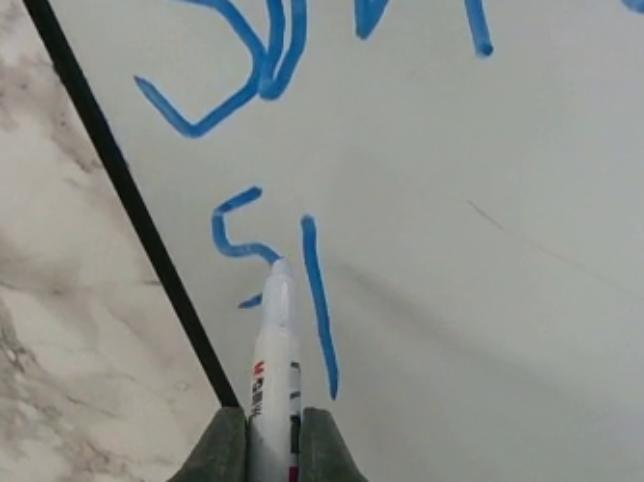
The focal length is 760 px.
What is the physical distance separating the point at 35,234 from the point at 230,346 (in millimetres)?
197

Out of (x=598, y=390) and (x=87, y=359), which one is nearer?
(x=598, y=390)

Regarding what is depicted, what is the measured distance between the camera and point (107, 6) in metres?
0.177

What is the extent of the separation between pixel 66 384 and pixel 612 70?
28.3 cm

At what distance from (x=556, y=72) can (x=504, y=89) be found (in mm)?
12

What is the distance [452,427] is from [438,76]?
10.9 centimetres

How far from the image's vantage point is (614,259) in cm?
19.6

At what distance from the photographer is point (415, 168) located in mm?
190

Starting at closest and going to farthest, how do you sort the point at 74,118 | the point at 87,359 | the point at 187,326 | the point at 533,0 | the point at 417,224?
the point at 533,0 → the point at 417,224 → the point at 187,326 → the point at 87,359 → the point at 74,118

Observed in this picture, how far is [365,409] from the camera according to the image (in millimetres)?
231

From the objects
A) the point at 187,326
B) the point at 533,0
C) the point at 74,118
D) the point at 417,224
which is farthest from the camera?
the point at 74,118

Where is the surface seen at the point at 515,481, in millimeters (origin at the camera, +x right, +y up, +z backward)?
(63, -78, -239)

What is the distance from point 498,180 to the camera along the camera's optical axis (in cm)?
18.9

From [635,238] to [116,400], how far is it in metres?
0.246

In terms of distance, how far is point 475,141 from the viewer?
185 mm

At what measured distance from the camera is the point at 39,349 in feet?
1.196

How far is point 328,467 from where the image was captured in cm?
10.5

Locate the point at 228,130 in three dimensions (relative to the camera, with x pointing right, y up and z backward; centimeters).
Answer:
(-2.3, 2.7, -19.0)

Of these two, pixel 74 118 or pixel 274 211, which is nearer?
pixel 274 211

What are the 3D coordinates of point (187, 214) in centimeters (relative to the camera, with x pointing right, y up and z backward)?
(-3.6, 0.7, -20.2)

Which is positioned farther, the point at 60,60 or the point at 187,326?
the point at 187,326

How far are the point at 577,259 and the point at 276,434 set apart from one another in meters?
0.109

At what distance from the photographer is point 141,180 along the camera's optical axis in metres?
0.198
